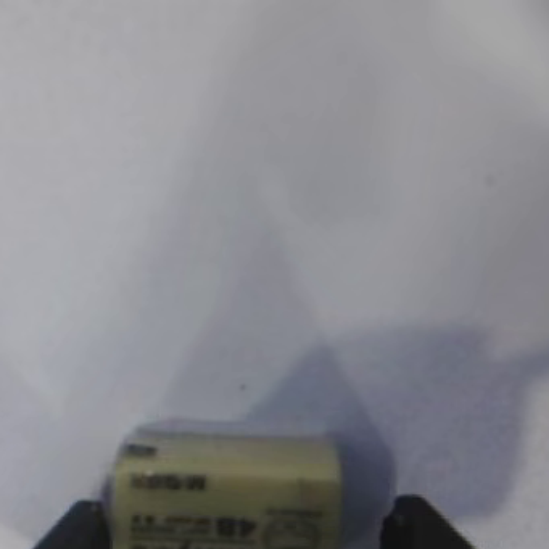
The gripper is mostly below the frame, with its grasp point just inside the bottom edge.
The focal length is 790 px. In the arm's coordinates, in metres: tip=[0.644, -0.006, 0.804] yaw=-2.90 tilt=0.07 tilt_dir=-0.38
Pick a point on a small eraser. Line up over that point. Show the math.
Small eraser: at (226, 540)
Spot straight below the gripper: (240, 522)
Offset right in the image ≈ -0.001 m
Offset up in the image ≈ 0.002 m
Image right, in the arm's axes = (cos(yaw), sin(yaw)) = (cos(-2.90), sin(-2.90)) = (-0.971, -0.239)
Image up, in the arm's axes = (-sin(yaw), cos(yaw)) = (0.239, -0.971)
Move = offset right × image right + offset up × image up = -0.001 × (-0.971, -0.239) + 0.002 × (0.239, -0.971) = (0.001, -0.002) m
Target = tip + move = (0.644, -0.006) + (0.001, -0.002) = (0.645, -0.008) m
Distance to move = √(0.001² + (-0.002)²) = 0.002 m
Lined up already (within 0.02 m)? 0.002 < 0.02, so yes
